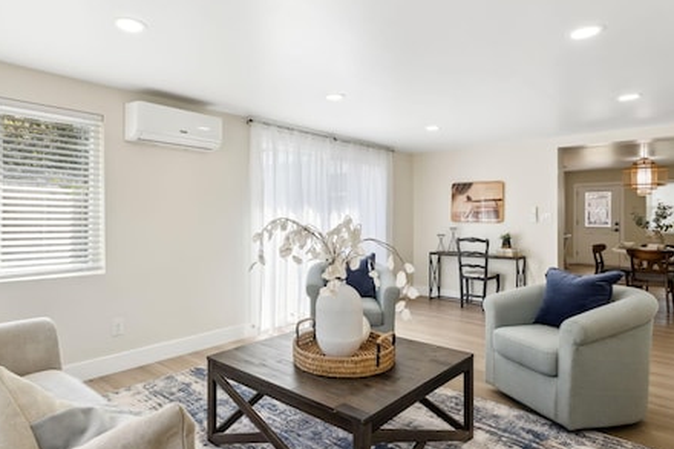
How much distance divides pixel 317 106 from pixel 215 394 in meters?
2.58

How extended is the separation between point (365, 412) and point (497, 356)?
1.63 m

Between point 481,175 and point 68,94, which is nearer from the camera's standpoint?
point 68,94

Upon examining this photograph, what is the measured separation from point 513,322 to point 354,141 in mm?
3141

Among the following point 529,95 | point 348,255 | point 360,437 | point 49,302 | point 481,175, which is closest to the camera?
point 360,437

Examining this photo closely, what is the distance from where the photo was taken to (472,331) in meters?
4.64

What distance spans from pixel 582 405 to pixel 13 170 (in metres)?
3.67

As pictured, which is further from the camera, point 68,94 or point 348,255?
point 68,94

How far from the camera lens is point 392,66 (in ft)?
9.66

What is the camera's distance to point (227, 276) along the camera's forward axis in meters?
4.05

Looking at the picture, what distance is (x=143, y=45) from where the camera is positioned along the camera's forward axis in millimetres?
2474

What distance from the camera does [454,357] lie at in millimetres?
2274

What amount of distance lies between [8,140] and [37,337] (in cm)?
146

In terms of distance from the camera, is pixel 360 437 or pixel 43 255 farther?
pixel 43 255

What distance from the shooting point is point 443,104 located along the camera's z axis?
155 inches

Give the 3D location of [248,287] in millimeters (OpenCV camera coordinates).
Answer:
(-862, 608, 4232)

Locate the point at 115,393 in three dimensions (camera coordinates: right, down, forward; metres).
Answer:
(-1.48, 1.12, 2.83)

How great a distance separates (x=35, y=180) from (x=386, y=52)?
2417 mm

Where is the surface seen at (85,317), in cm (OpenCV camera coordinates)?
(-182, 67, 306)

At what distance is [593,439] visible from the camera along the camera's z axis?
8.10 ft

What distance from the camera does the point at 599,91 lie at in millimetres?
3588

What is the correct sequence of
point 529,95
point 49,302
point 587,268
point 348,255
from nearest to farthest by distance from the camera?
point 348,255 < point 49,302 < point 529,95 < point 587,268

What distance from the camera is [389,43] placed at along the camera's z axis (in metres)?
2.56
